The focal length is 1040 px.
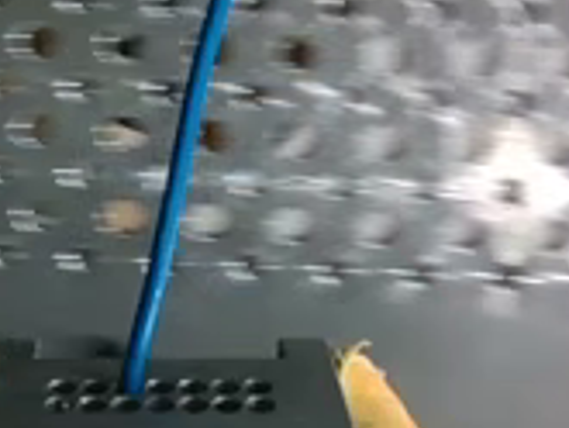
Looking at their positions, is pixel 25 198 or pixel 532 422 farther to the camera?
pixel 532 422

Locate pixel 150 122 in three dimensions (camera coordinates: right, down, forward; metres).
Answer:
(-0.031, -0.021, 0.239)

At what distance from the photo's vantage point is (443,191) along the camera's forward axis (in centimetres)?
24.9

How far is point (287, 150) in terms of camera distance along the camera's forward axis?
0.244 m

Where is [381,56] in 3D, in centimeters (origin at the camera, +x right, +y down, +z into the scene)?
(2.2, -3.6, 24.4)

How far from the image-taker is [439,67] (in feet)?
0.806

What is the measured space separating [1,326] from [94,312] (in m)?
0.023

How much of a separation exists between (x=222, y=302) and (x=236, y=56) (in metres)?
0.057

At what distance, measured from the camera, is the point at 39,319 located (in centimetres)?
24.1

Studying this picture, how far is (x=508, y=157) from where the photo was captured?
0.250 metres

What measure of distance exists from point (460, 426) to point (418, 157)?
0.216 feet

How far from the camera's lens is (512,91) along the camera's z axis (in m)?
0.248

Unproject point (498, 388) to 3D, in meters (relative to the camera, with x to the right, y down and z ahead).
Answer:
(0.051, 0.042, 0.257)

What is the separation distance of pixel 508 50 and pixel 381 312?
0.218ft

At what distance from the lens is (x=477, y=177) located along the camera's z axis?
9.84 inches

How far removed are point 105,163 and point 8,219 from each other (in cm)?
2.6

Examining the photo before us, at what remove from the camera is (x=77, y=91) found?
0.778 feet

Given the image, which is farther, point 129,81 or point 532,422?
point 532,422

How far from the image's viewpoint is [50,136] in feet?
0.777

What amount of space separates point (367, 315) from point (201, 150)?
0.183 feet
